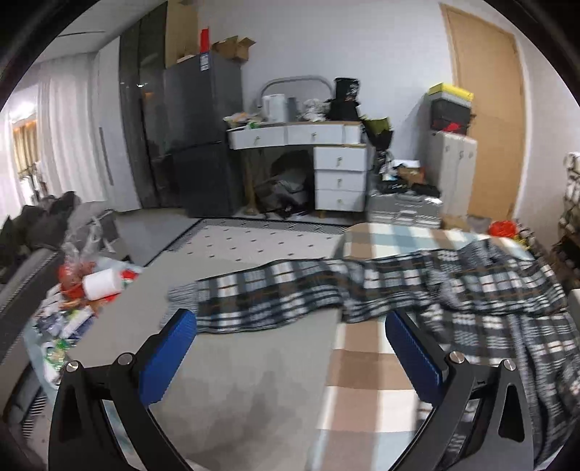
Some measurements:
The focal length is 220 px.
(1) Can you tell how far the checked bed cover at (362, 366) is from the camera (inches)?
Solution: 9.0 in
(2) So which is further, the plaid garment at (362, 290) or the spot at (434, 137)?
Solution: the spot at (434, 137)
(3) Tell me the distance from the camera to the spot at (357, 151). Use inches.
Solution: 42.4 in
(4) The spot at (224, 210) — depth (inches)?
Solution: 54.8 in
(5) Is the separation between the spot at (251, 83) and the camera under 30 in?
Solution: no
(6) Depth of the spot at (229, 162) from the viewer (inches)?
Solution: 49.8 in
